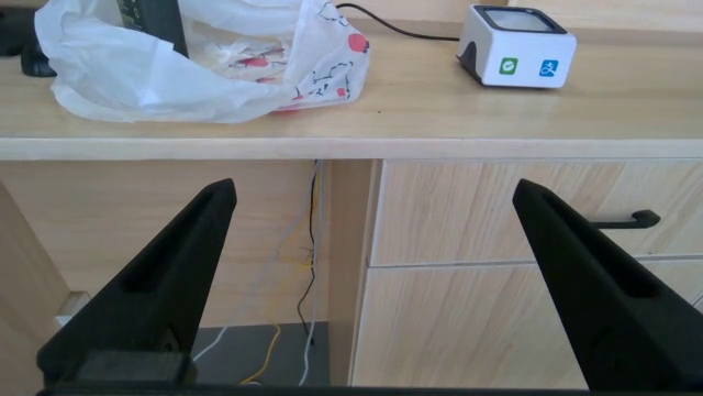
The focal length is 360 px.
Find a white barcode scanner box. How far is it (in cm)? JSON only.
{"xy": [516, 51], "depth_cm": 37.7}
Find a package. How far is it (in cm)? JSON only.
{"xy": [279, 53], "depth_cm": 38.2}
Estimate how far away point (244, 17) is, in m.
0.439
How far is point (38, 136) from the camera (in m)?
0.278
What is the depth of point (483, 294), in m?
0.435
